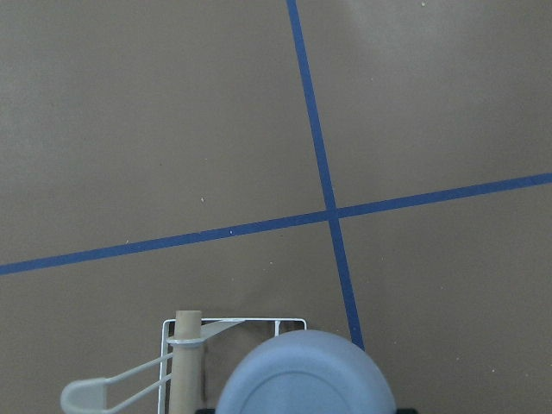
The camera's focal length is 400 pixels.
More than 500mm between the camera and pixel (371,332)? no
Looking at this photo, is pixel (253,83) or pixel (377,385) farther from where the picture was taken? pixel (253,83)
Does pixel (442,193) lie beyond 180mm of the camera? yes
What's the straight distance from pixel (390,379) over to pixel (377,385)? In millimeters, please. 208mm
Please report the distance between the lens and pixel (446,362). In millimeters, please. 354mm
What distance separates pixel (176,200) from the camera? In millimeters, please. 404mm
